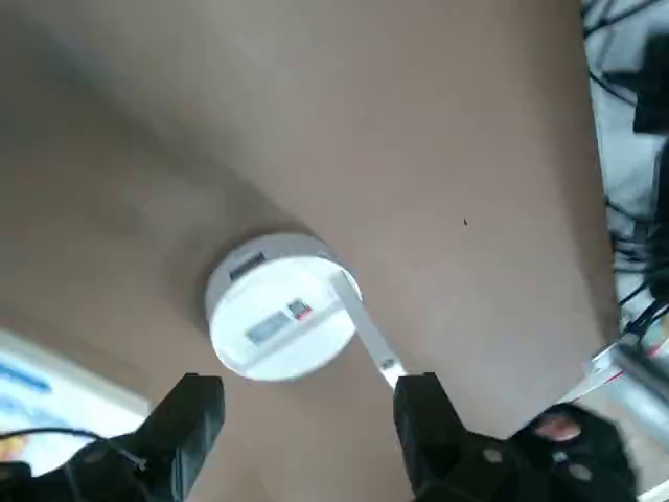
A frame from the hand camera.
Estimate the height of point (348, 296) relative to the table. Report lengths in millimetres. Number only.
63
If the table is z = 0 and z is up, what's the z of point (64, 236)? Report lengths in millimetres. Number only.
0
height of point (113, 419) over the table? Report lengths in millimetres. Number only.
17
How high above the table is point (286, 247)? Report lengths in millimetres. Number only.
21
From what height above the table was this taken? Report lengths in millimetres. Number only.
264
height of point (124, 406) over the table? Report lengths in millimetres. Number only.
16
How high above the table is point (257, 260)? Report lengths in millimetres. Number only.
26
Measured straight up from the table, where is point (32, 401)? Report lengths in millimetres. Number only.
16
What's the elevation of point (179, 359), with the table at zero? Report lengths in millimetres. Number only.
0
